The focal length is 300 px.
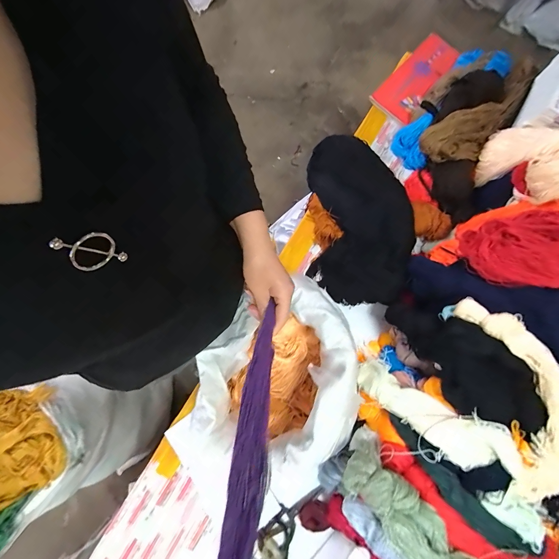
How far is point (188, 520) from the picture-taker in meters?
0.707

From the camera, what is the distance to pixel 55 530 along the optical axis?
1206 mm

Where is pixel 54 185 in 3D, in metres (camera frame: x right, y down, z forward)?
(-0.247, -0.103, 0.330)

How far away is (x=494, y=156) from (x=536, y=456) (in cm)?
70.4

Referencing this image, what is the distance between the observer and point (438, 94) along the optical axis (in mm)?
885

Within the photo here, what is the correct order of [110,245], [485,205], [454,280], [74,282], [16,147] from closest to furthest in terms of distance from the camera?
1. [16,147]
2. [110,245]
3. [74,282]
4. [454,280]
5. [485,205]

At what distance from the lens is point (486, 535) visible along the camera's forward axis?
0.528 m

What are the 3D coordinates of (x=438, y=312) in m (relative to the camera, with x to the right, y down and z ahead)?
(0.343, 0.071, 0.651)

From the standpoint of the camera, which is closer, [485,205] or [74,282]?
[74,282]

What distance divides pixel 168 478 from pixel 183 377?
67.6 centimetres

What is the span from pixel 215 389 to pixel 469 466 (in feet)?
1.542

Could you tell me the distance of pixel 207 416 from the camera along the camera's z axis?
0.553m

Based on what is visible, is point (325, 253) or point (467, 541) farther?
point (325, 253)

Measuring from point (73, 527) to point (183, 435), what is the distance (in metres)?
1.009

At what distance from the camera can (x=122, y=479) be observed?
133.9 centimetres

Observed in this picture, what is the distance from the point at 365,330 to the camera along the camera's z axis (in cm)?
80.0

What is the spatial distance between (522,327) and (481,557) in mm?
409

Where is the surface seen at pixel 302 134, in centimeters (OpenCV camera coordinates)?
(13.0, -80.5, 166.3)

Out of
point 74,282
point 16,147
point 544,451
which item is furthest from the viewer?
point 544,451

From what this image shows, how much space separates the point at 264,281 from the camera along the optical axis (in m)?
0.405

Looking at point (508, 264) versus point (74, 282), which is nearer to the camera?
point (74, 282)

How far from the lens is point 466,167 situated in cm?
82.4

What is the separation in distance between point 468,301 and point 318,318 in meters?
0.312
